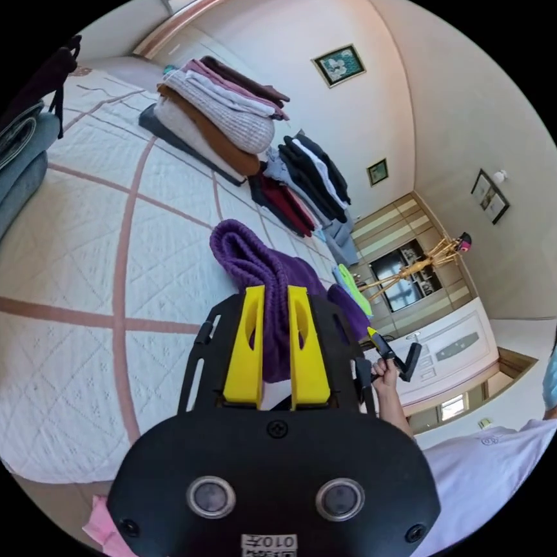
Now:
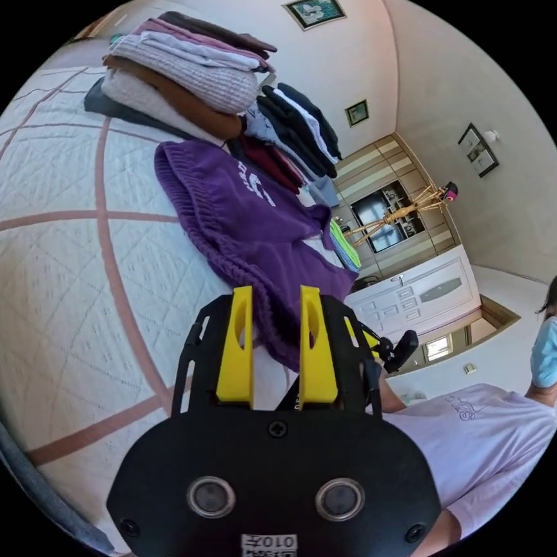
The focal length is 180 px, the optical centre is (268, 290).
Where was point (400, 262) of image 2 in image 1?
[417, 321]
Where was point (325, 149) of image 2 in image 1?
[334, 193]
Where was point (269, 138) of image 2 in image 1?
[282, 178]
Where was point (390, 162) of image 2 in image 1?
[408, 221]
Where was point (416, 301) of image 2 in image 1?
[431, 360]
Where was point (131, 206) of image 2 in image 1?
[156, 197]
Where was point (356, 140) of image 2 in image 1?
[376, 200]
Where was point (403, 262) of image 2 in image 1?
[420, 320]
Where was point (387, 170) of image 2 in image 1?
[406, 229]
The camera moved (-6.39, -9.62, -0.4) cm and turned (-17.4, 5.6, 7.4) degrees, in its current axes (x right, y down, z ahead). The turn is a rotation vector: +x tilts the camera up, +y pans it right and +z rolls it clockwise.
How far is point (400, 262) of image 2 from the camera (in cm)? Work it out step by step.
Match in image 1: (417, 321)
Lens distortion: too large to triangulate
Estimated depth ≈ 384.0 cm
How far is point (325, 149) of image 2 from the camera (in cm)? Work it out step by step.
Match in image 1: (334, 193)
Lens distortion: too large to triangulate
Estimated depth ≈ 55.2 cm
